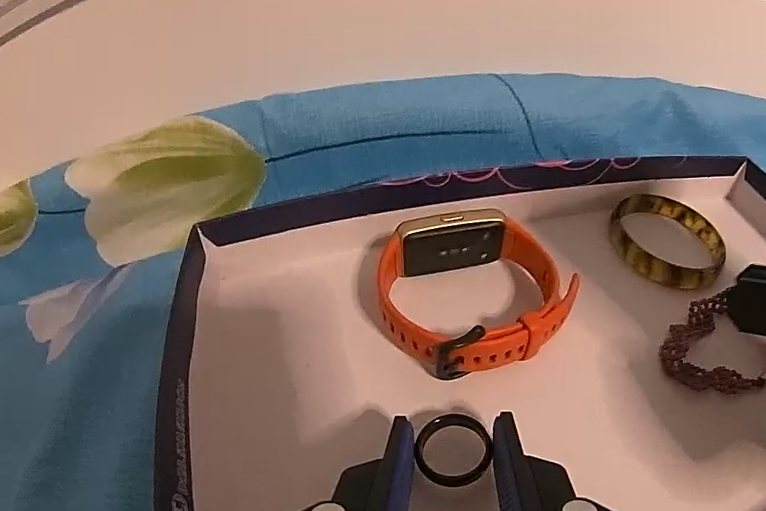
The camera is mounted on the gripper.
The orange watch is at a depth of 17.1 centimeters.
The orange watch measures 6.7 centimeters across.
